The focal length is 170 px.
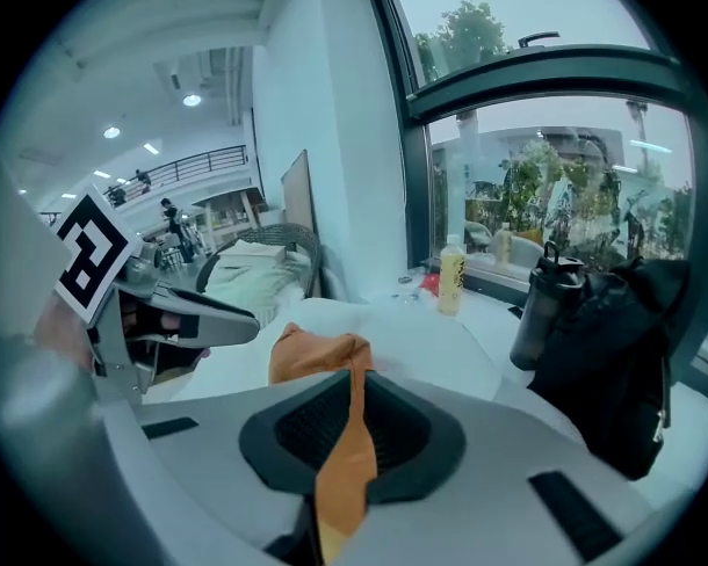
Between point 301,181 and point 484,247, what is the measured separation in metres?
0.89

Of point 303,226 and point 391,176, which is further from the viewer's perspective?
point 303,226

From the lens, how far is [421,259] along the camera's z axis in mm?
715

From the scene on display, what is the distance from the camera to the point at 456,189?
561mm

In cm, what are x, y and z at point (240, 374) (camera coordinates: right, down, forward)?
(-24.6, 19.7, 31.9)

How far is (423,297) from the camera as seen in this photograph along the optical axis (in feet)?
1.67

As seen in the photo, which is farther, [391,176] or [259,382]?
[391,176]

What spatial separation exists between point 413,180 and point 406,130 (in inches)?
7.53

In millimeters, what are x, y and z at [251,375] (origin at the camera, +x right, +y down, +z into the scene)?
(-221, 197, 321)

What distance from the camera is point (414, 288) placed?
60.1 centimetres

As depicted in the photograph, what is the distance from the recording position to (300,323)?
1.084 feet

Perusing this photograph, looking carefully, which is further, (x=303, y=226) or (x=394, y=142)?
(x=303, y=226)

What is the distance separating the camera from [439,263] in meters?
0.65

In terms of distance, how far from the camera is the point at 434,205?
0.65m

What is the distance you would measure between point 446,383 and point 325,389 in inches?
7.99

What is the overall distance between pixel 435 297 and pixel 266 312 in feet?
1.57

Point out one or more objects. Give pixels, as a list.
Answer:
- fabric (319, 353)

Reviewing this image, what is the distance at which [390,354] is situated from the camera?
9.87 inches
